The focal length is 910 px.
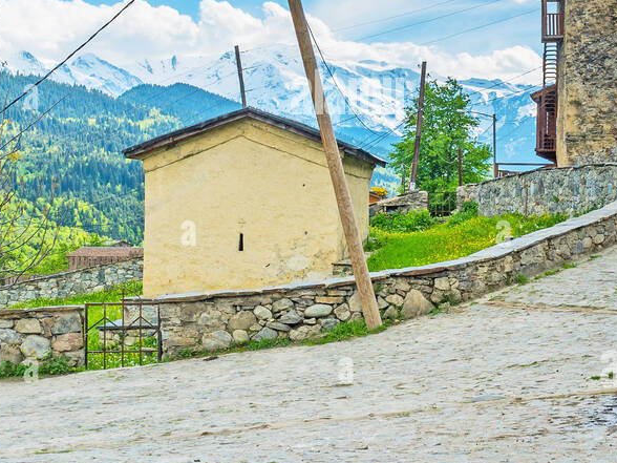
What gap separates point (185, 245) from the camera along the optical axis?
726 inches

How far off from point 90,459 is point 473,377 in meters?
3.71

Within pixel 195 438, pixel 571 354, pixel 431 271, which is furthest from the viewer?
pixel 431 271

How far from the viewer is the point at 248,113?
18.0m

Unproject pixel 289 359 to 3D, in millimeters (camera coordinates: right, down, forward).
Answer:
(-234, 1580, 11562)

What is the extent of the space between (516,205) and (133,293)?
42.4 ft

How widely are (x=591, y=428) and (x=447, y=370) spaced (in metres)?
3.09

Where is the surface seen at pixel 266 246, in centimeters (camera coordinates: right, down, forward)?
(-85, 28, 1846)

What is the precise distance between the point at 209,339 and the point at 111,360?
1321 millimetres

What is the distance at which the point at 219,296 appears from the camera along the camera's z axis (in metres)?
12.5

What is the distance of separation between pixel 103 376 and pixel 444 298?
494 cm

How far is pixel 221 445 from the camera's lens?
7375 mm

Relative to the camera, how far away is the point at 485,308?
12.9m

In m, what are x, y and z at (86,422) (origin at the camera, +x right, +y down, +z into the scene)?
(-2.17, 1.85, 9.24)

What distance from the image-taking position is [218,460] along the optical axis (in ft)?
22.2

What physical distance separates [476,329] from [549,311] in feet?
3.55

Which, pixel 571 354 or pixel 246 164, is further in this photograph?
pixel 246 164

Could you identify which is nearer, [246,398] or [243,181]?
[246,398]

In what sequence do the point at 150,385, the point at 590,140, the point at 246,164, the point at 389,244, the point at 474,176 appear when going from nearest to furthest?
the point at 150,385, the point at 246,164, the point at 389,244, the point at 590,140, the point at 474,176

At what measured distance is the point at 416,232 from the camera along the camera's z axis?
30117 mm

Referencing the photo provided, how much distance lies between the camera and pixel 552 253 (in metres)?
15.1

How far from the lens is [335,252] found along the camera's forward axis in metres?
18.6

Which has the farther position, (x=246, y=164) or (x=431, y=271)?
(x=246, y=164)
